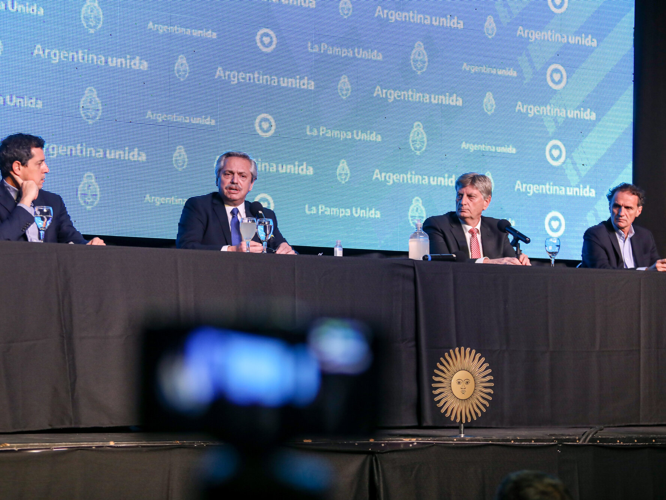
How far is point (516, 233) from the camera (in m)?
6.70
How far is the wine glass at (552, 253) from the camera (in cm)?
682.4
